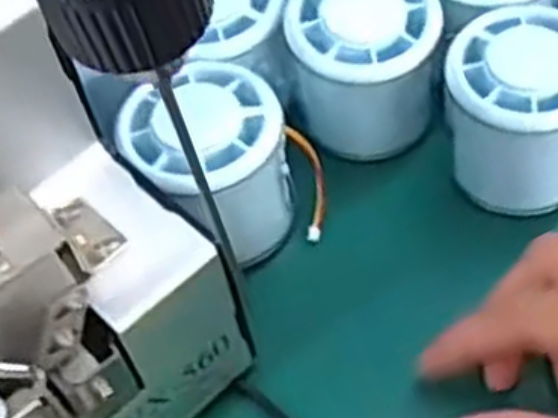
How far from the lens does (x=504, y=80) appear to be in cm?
35.1

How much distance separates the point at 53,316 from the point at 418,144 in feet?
0.569

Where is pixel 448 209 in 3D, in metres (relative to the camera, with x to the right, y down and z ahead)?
(0.067, 0.000, 0.398)

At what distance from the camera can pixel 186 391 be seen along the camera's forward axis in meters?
0.336

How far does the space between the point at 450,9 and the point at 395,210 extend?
7.9 centimetres

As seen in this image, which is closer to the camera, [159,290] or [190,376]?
[159,290]

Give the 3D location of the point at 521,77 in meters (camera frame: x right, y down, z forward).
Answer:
(0.084, -0.046, 0.351)

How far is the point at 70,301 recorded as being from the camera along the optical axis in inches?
11.37

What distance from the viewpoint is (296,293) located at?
0.382 metres

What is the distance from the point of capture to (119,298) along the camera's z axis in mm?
295

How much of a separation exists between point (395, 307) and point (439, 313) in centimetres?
1.8

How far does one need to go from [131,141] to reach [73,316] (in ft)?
0.292

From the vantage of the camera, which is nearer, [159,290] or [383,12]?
[159,290]

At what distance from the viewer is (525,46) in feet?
1.176

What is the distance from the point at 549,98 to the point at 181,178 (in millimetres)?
128

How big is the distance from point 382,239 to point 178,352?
0.352ft

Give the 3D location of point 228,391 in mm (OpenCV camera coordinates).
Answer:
(-18, 64, 359)

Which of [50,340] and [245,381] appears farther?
[245,381]

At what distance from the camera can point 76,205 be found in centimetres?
31.2

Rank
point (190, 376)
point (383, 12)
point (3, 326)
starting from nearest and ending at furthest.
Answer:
point (3, 326) → point (190, 376) → point (383, 12)

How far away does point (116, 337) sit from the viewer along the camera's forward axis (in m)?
0.292

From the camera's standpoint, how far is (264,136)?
0.355m

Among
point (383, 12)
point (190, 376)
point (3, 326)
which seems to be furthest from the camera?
point (383, 12)
